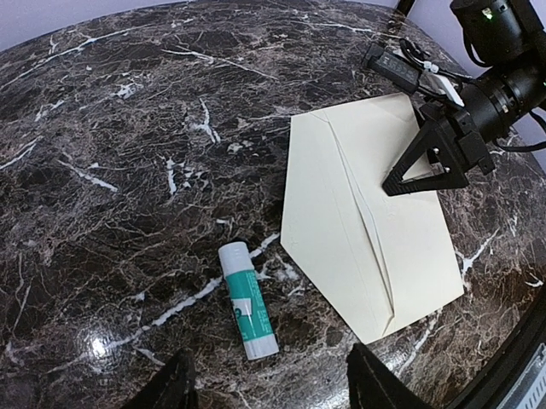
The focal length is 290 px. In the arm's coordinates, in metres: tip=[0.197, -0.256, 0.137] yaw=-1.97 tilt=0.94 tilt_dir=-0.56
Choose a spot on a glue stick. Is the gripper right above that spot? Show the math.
Glue stick: at (249, 307)
Where the gripper would land: (237, 357)
Gap right in the picture ≈ 0.006 m
Gap up in the picture ≈ 0.036 m
Picture right, in the arm's axes = (cos(yaw), sin(yaw)) = (cos(-1.97), sin(-1.97)) = (-0.389, -0.921)
Picture up, in the arm's axes = (-sin(yaw), cos(yaw)) = (0.921, -0.389)
Move = gap right · picture right + gap up · picture up = 0.006 · (-0.389, -0.921) + 0.036 · (0.921, -0.389) = (0.031, -0.020) m
Goal = tip + move = (0.197, -0.256) + (0.031, -0.020) = (0.228, -0.276) m
Distance to move = √(0.031² + (-0.020)²) = 0.037 m
Lined up (within 0.02 m)? 0.037 ≥ 0.02, so no
